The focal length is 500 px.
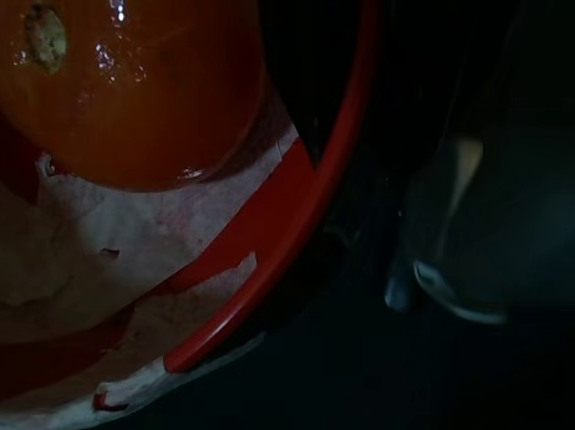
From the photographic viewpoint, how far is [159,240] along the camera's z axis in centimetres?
14.5

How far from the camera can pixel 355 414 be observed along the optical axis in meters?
0.556

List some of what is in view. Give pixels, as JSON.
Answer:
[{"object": "red bowl", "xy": [298, 211]}, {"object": "smooth orange", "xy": [113, 55]}]

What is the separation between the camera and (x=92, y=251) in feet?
0.508

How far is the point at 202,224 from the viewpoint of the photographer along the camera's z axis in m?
0.143

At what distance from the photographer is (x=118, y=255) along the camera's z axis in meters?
0.149

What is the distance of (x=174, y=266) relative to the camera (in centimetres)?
14.2

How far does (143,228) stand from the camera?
0.480 ft

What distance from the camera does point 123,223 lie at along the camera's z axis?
0.487ft
